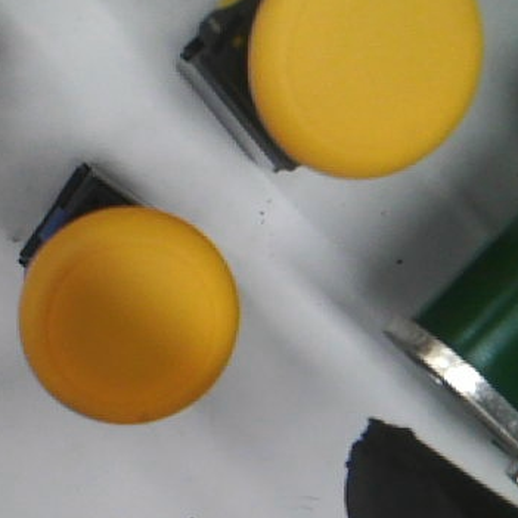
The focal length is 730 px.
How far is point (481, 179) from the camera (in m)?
0.202
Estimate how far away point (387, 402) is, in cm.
22.0
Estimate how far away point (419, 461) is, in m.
0.105
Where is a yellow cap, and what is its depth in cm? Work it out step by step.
Location: (129, 306)
Opposite edges: (19, 315), (238, 315)
Apparent span = 238 - 19 = 219 px
Real span ~ 3.8 cm
Distance from the camera = focal length * real span / apparent span = 730 * 3.8 / 219 = 12.7 cm
